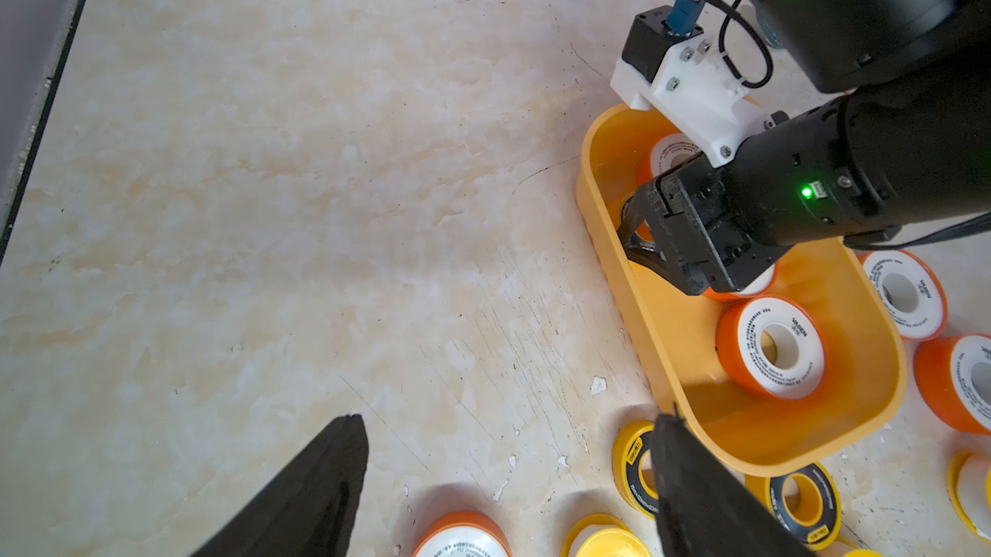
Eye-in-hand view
the orange sealing tape roll at (463, 544) from gripper fingertips ... 18.8 centimetres
